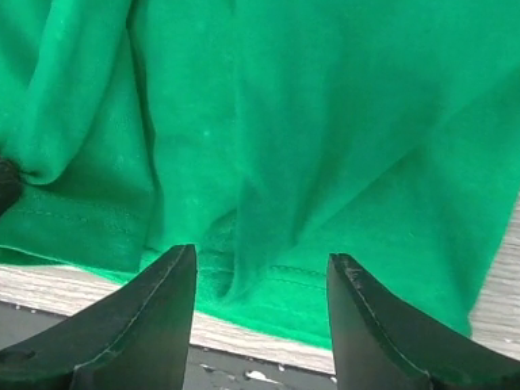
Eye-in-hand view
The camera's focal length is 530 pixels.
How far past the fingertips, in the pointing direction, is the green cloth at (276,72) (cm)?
4.6 centimetres

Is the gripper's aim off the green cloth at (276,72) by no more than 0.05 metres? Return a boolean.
true

